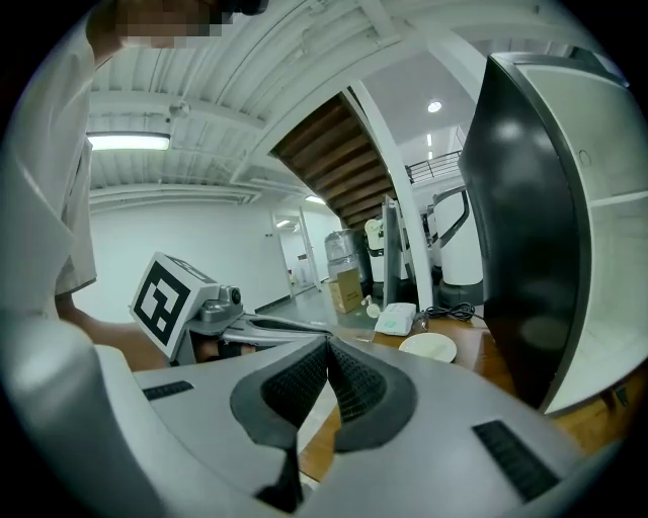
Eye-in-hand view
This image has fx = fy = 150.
- closest to lens, the plate or the spot at (238,179): the plate
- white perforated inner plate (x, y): not in frame
